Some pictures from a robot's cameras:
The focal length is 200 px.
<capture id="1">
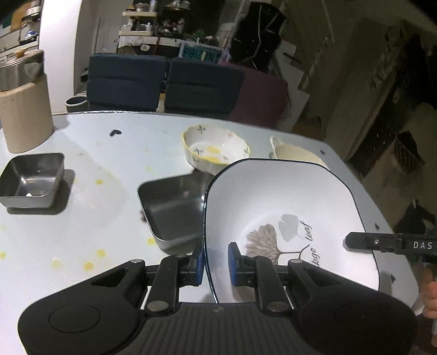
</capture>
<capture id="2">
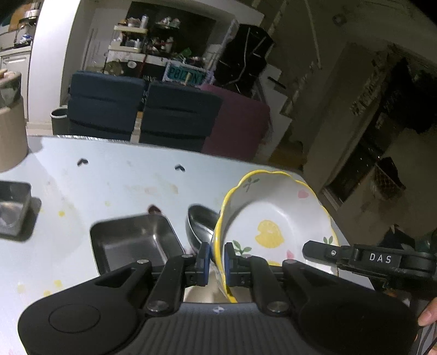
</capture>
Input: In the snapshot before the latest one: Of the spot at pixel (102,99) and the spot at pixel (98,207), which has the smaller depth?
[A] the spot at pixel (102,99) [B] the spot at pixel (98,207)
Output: B
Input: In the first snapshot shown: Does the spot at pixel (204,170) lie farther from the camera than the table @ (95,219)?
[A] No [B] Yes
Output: B
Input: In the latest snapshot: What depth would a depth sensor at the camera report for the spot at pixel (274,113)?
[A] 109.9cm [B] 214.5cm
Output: B
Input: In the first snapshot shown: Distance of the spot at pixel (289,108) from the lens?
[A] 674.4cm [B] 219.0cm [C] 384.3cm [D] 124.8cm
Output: B
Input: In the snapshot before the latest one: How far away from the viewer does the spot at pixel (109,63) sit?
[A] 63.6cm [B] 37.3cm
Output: A
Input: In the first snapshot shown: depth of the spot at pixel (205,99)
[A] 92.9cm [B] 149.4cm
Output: A
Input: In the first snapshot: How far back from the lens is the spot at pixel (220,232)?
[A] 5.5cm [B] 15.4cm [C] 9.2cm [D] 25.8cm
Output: B
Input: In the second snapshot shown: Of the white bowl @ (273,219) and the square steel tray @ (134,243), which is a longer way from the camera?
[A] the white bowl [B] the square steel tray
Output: B
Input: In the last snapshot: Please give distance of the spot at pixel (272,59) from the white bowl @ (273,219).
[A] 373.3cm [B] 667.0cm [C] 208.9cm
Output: C
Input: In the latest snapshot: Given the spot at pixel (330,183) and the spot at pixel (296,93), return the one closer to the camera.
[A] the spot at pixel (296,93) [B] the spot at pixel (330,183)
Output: A
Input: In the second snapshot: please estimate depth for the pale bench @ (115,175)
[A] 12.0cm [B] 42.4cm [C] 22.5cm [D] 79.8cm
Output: B
